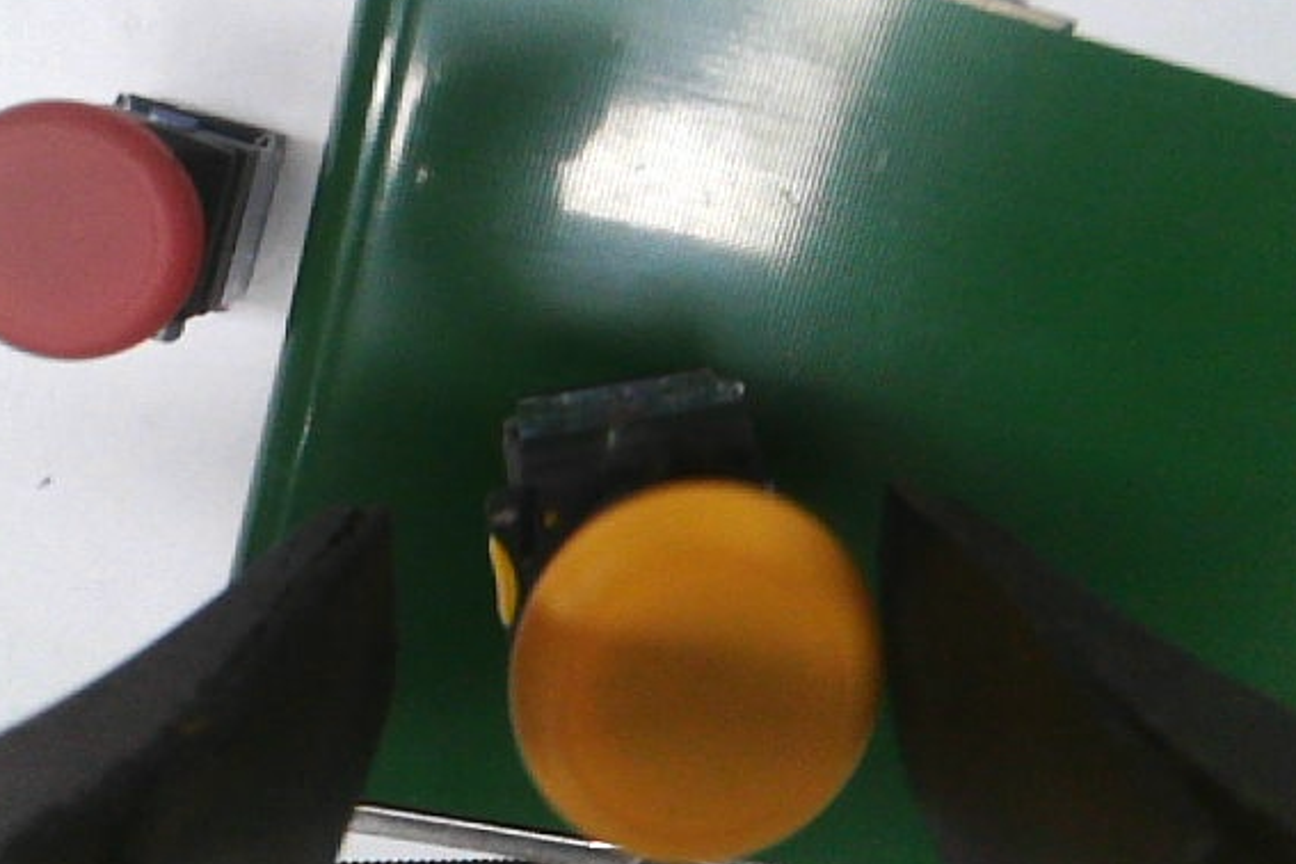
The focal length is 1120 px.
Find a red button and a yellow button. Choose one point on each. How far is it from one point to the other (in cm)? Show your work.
Red button: pixel (67, 225), depth ≈ 16.7 cm
Yellow button: pixel (696, 664), depth ≈ 11.9 cm
Offset in the image plane ≈ 10.3 cm
Depth offset = 16.7 − 11.9 = 4.8 cm
Distance = √(offset in the image plane² + depth offset²) = √(10.3² + 4.8²) = 11.4 cm
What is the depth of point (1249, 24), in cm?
25.5
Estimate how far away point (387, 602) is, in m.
0.119
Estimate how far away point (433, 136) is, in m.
0.175
